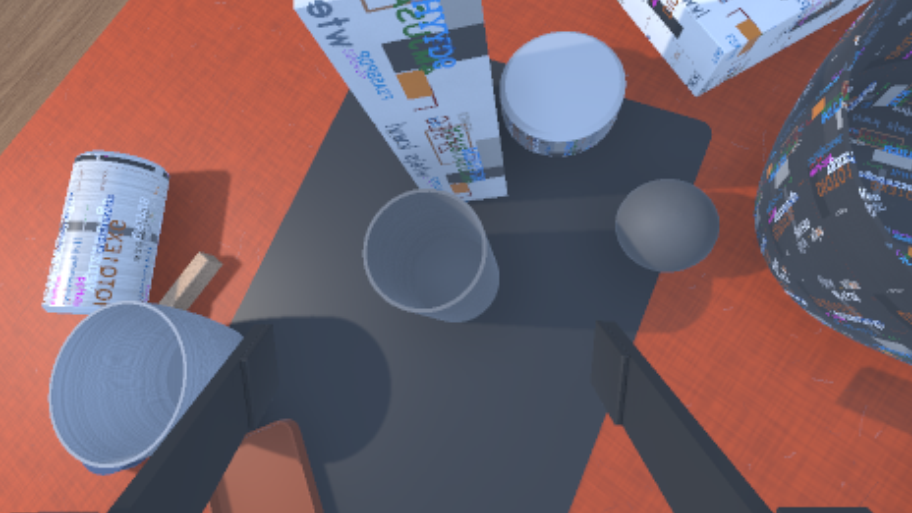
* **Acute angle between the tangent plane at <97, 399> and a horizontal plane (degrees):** 84
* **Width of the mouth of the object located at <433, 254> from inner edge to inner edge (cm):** 6.0
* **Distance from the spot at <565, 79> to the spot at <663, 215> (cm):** 11.7
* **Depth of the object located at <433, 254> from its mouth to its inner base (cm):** 10.9
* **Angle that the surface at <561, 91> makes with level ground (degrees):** 0
